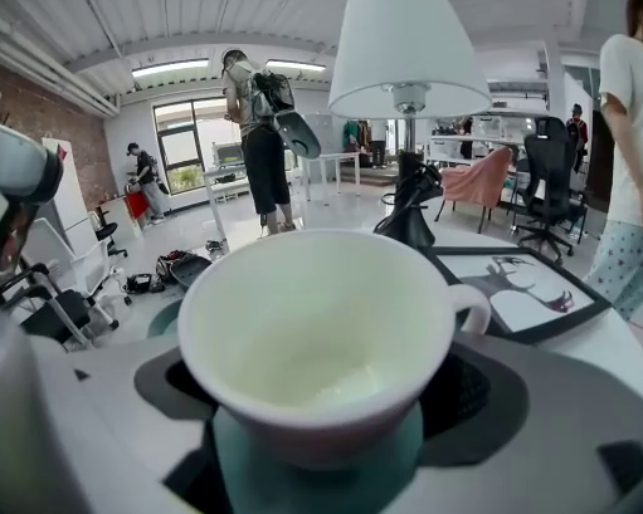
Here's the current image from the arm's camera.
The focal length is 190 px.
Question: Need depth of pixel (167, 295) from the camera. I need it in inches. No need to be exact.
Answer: 48 inches

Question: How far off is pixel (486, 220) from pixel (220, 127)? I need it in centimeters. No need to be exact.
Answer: 545 centimeters

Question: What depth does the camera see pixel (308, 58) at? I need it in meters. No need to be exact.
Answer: 2.52 meters

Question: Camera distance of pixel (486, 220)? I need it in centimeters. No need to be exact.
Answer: 187 centimeters

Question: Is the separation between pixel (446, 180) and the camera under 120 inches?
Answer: yes

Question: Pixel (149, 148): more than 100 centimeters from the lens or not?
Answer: yes

